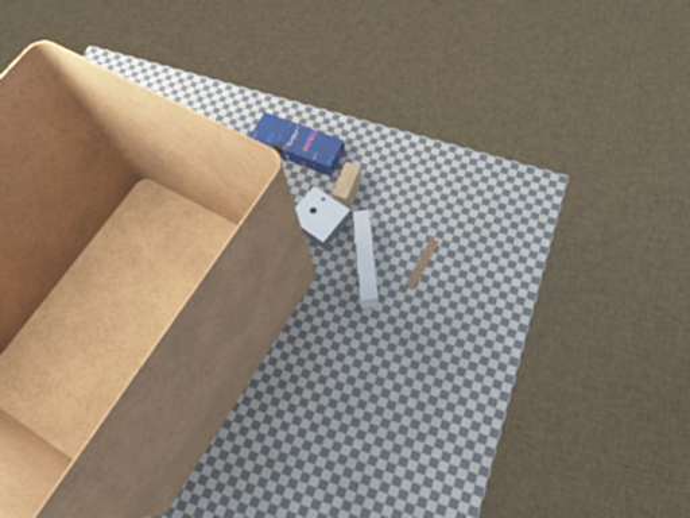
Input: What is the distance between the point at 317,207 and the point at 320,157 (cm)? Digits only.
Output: 8
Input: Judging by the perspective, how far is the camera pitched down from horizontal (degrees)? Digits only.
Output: 67
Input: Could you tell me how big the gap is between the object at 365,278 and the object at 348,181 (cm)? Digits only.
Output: 2
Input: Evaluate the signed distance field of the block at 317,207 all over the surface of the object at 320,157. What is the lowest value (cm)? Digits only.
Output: 3
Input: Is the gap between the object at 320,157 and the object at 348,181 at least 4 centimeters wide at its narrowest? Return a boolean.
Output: False
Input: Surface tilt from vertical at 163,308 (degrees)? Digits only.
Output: 90
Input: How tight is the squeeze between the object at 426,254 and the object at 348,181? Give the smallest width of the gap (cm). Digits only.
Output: 12
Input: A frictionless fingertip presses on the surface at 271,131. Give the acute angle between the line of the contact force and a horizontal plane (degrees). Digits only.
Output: 90
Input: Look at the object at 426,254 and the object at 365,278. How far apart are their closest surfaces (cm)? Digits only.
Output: 4
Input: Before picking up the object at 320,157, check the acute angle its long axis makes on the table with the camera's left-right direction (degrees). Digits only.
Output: 25
